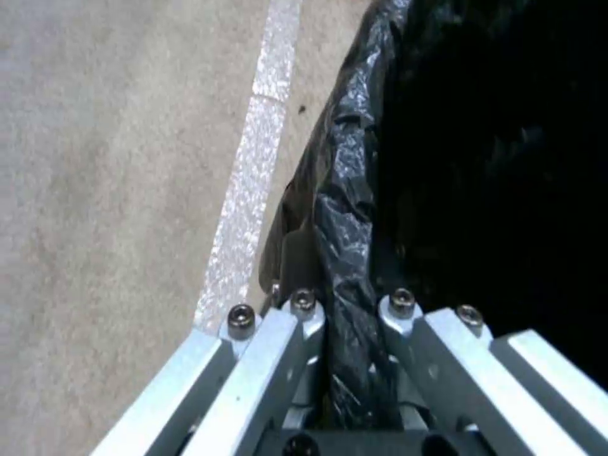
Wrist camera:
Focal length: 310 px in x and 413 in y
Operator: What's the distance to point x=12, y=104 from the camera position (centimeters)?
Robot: 33.6cm.
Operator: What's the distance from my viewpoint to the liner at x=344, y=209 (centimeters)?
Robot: 10.7cm.
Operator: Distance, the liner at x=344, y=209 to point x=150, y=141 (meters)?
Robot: 0.331m.
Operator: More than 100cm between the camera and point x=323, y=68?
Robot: No.
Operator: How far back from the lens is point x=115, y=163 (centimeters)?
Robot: 34.8cm.
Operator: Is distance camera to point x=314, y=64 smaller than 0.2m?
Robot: No.
